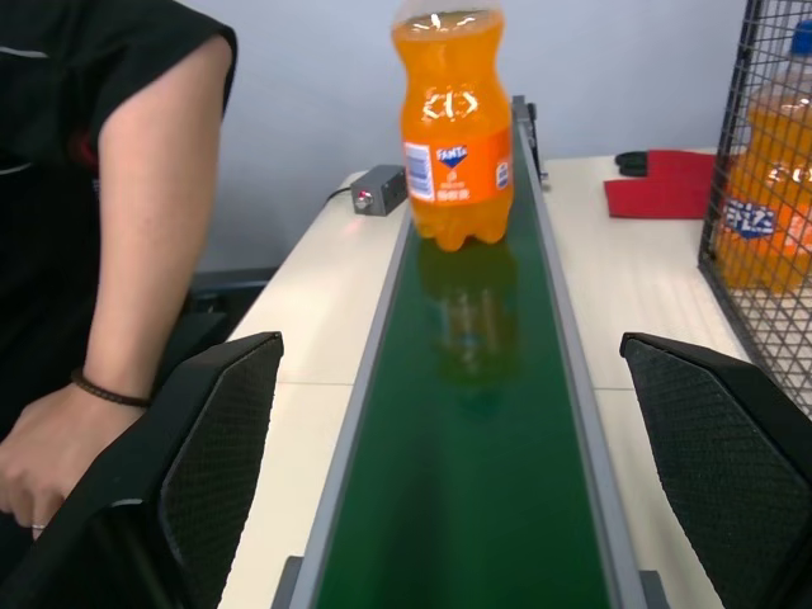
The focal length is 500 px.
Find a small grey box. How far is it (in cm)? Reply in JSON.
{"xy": [378, 190], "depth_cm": 53.4}
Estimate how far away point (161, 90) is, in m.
0.351
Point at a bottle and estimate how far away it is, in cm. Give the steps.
Position in the image: (454, 119)
Edges: (401, 127), (510, 119)
Apparent size = sqrt((510 - 401)^2 + (127 - 119)^2) = 109 px
Real size: about 6.2 cm
Distance = focal length * real size / apparent size = 500 * 6.2 / 109 = 28.4 cm
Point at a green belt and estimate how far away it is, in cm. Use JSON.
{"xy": [470, 497], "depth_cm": 16.2}
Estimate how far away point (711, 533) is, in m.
0.074
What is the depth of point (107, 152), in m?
0.354
